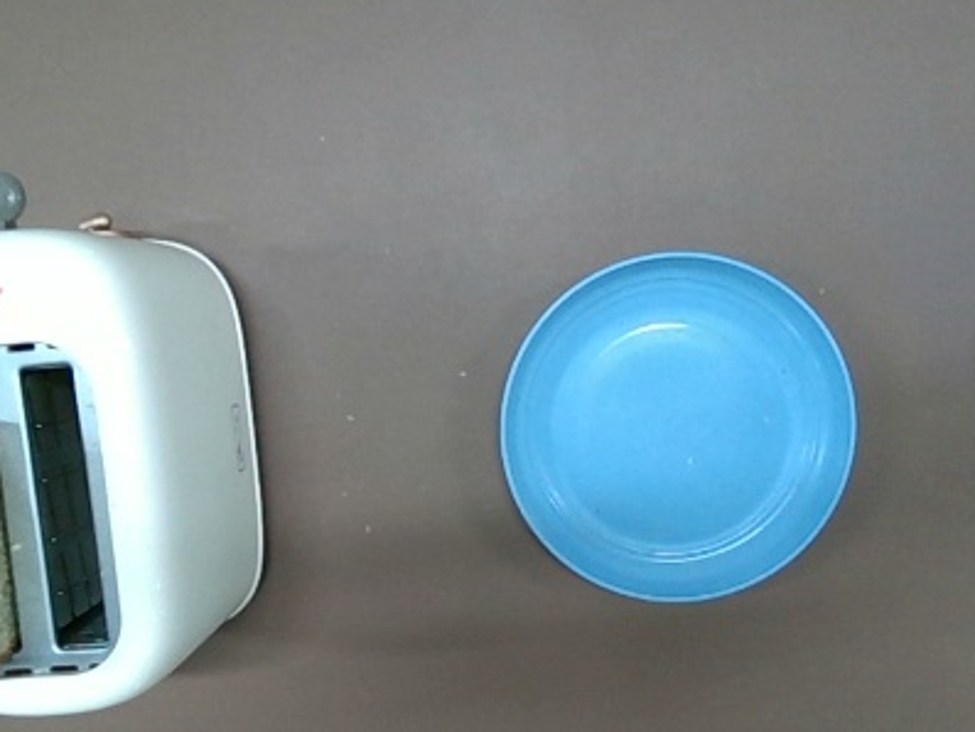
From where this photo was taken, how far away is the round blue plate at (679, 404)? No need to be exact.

That's 55 centimetres.

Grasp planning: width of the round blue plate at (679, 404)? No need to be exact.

The round blue plate at (679, 404): about 20 centimetres.

